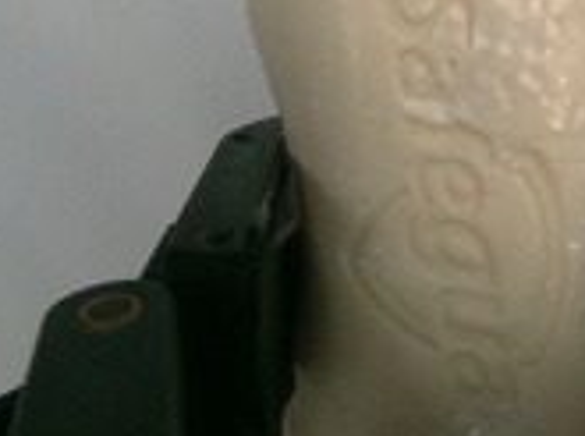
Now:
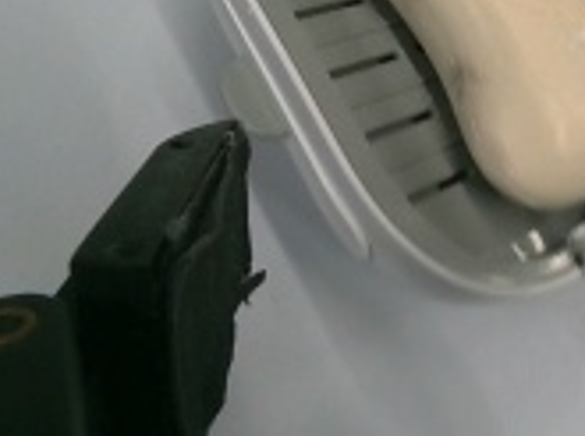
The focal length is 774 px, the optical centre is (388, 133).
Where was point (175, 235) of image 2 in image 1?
on the gripper
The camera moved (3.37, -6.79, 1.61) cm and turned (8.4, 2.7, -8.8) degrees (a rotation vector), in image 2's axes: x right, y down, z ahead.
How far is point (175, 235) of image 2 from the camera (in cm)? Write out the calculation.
In image 1: it moves with the camera, so can't triangulate
Estimated depth: about 7.4 cm
